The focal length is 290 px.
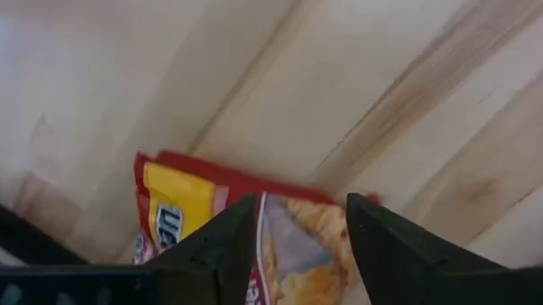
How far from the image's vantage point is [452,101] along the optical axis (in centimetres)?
13.2

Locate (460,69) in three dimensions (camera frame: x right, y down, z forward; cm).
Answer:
(8.4, -3.7, 12.8)

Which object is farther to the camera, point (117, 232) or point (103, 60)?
point (117, 232)

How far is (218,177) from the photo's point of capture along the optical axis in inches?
5.47

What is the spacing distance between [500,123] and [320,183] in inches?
3.45

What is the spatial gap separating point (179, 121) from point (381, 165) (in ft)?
0.345

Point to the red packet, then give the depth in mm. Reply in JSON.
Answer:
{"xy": [291, 233], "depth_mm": 132}

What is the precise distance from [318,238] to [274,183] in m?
0.035

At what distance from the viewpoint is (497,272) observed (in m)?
0.042

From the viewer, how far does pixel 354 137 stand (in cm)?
14.3

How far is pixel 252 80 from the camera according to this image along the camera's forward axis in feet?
0.463

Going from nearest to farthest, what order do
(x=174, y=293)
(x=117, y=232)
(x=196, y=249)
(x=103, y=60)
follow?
1. (x=174, y=293)
2. (x=196, y=249)
3. (x=103, y=60)
4. (x=117, y=232)

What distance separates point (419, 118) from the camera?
5.37 inches

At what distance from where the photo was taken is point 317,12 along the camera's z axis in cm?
12.8

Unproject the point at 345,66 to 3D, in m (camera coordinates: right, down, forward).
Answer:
(0.034, -0.039, 0.134)

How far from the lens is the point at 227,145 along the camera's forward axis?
0.502 ft

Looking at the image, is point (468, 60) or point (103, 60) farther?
point (103, 60)

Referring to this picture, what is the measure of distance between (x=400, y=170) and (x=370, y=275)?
0.076 m
